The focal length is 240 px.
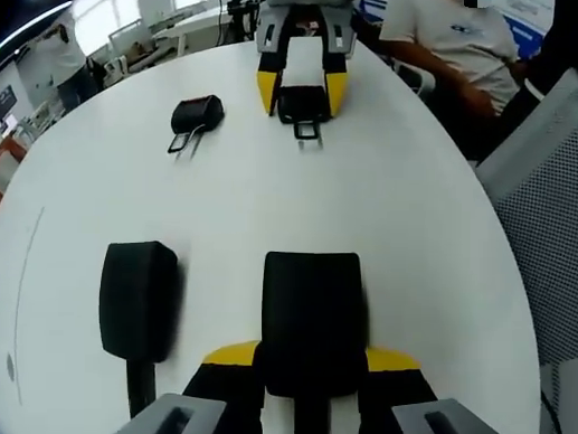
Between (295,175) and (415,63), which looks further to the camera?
(415,63)

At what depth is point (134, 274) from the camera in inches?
4.50

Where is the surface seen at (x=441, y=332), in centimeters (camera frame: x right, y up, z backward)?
(9.3, -7.0, -11.1)

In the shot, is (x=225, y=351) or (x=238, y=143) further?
(x=238, y=143)

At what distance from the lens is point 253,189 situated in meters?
0.18

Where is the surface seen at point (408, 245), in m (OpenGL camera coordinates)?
(0.081, -0.019, -0.146)

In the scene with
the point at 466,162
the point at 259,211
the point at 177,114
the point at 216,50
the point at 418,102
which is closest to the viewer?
the point at 259,211

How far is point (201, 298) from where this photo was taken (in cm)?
13.4

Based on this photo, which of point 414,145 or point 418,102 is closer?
point 414,145

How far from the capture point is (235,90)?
28.5 cm

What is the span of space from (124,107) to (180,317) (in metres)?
0.40

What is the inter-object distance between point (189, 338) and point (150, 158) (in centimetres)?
18.7

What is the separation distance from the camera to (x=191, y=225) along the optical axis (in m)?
0.17

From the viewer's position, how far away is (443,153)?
7.85 inches

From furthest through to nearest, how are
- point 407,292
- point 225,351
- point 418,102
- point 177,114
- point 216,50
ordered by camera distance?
point 216,50, point 418,102, point 177,114, point 407,292, point 225,351

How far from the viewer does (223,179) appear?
0.19 metres

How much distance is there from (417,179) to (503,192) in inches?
4.14

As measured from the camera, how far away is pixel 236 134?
0.22 m

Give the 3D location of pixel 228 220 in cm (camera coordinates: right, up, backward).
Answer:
(-4.3, -0.2, -16.5)

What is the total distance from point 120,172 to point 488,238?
0.36 meters

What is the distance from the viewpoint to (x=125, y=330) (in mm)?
100

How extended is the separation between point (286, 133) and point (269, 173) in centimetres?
5.5

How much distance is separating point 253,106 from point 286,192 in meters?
0.14
